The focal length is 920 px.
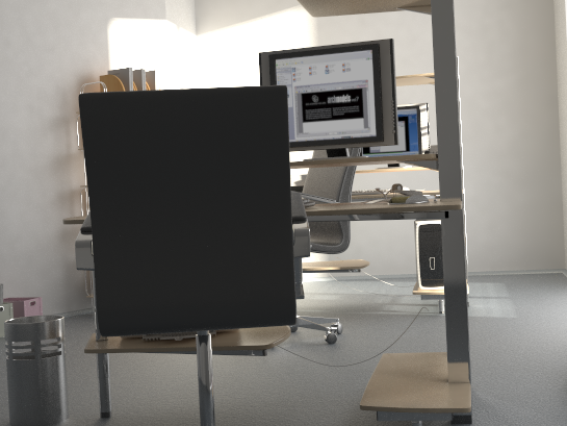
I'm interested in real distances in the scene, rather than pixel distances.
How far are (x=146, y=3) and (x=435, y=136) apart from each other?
2.55 meters

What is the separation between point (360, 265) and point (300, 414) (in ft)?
8.90

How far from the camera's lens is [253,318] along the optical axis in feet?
7.55

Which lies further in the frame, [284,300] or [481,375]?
[481,375]

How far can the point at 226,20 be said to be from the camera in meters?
7.89

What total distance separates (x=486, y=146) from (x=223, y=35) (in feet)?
7.93

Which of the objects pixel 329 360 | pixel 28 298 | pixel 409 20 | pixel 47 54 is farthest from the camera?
pixel 409 20

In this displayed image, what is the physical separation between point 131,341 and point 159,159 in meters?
1.29

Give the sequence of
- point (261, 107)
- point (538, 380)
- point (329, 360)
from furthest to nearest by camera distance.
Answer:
point (329, 360) > point (538, 380) > point (261, 107)

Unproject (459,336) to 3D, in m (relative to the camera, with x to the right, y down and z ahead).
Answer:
(0.57, 0.40, 2.99)

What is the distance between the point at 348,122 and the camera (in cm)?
330

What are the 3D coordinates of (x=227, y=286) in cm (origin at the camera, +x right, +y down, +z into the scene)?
(-14, 18, 228)

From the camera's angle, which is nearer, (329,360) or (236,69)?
(329,360)

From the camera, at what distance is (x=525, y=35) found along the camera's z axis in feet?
24.3

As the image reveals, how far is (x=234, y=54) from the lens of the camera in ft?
25.9

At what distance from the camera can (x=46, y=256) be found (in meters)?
6.24

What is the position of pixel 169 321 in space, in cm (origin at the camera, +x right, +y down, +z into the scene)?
(-28, 27, 229)

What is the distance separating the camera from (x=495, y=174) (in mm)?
7496

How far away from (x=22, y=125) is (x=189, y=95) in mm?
4226

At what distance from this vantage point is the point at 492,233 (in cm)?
752

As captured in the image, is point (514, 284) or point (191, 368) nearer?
point (191, 368)

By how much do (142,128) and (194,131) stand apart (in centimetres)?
12

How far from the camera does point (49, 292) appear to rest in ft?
20.5
